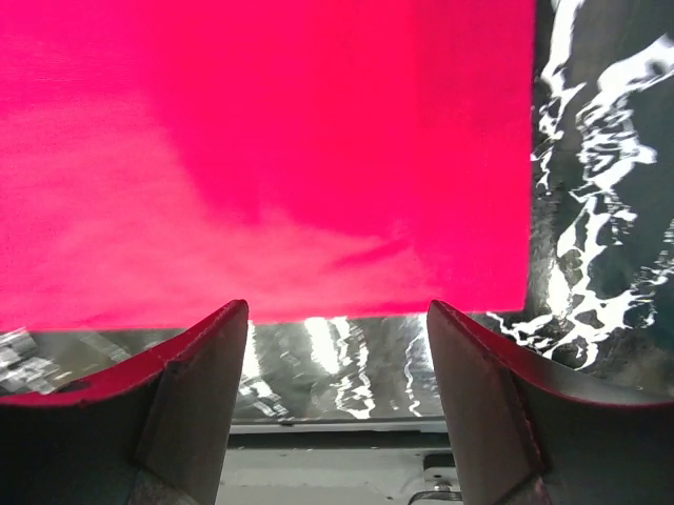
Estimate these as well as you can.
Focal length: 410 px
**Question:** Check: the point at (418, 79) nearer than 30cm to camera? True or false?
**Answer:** true

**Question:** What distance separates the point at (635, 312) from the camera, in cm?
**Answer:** 19.8cm

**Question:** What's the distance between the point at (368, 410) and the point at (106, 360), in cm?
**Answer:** 17.3cm

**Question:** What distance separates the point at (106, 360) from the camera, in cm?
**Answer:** 26.2cm

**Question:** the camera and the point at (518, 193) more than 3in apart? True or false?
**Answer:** true

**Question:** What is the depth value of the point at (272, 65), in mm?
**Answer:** 138mm

